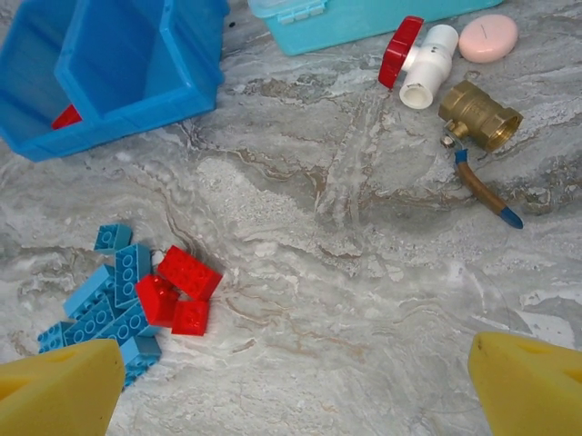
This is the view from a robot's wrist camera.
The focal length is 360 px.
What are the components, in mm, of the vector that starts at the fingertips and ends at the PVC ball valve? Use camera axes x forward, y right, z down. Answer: (224, 121, -175)
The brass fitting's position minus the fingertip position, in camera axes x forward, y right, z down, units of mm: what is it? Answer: (196, 146, -121)
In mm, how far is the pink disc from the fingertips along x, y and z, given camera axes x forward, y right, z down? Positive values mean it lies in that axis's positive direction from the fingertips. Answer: (231, 180, -202)
